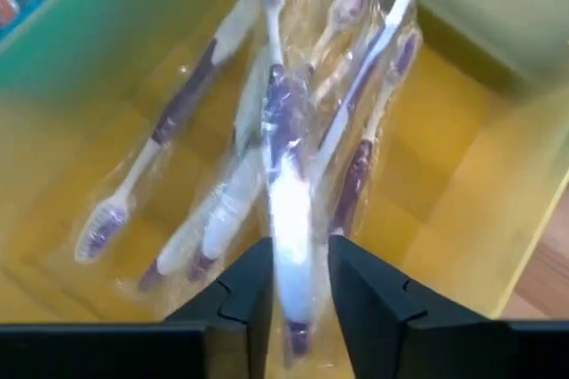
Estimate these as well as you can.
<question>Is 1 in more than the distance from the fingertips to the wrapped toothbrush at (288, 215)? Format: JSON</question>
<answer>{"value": true}</answer>
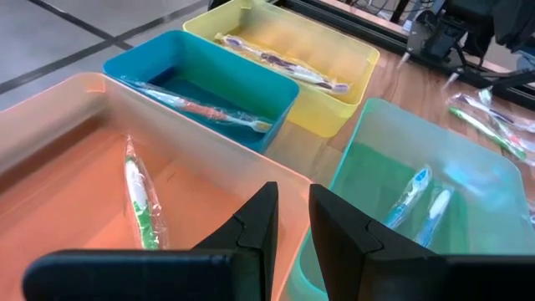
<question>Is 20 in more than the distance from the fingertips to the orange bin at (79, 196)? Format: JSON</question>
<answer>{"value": true}</answer>
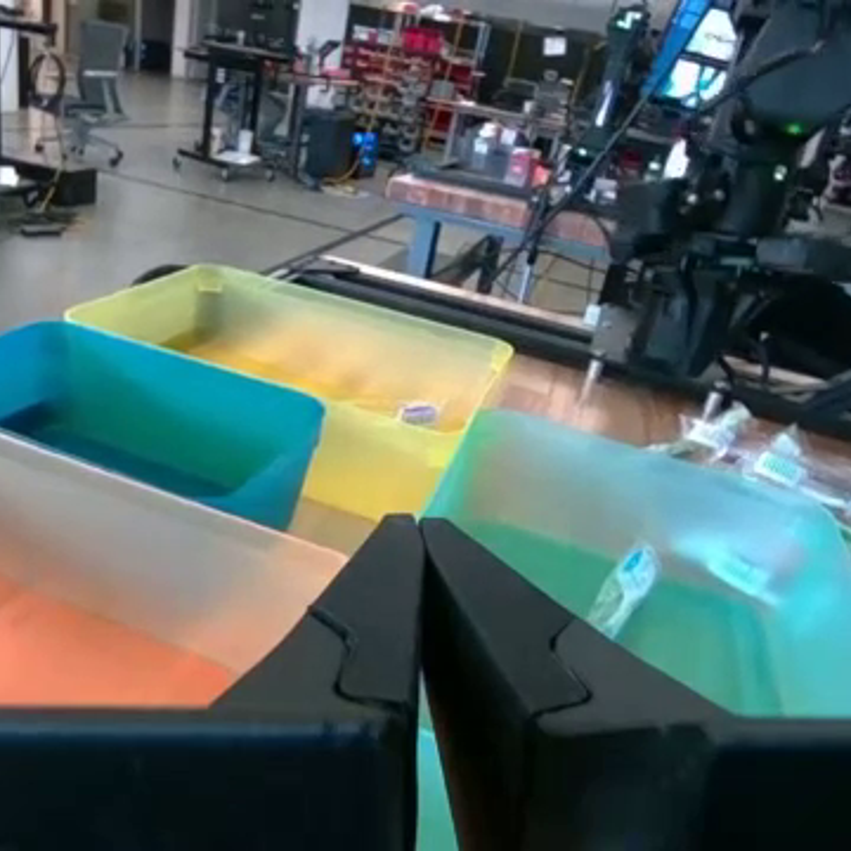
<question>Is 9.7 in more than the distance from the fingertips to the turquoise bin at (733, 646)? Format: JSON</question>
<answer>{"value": false}</answer>
